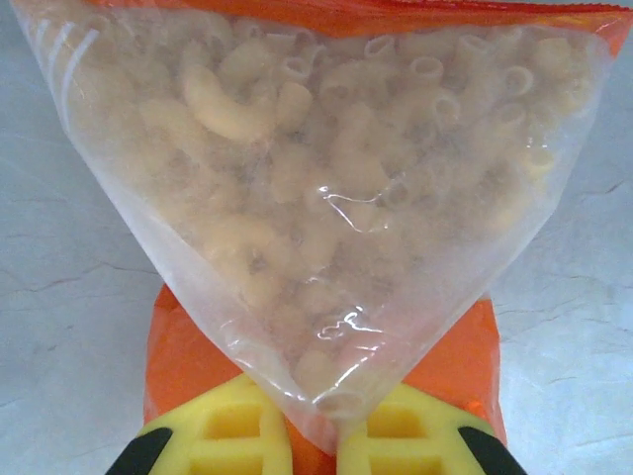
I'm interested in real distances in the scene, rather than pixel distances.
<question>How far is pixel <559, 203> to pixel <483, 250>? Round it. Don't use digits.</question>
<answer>Six centimetres.</answer>
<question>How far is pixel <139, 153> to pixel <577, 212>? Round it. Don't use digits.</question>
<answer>Twenty-four centimetres.</answer>
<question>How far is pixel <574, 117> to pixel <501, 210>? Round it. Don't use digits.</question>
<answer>Eight centimetres.</answer>
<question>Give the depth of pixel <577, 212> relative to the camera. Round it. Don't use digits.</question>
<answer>Twenty-three centimetres.</answer>
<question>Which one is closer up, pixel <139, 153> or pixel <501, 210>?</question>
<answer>Pixel <139, 153>.</answer>
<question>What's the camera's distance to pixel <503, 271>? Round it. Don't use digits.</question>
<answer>Twenty-two centimetres.</answer>
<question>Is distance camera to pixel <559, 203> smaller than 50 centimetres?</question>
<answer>Yes.</answer>
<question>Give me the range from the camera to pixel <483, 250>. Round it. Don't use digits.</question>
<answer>Twenty-two centimetres.</answer>
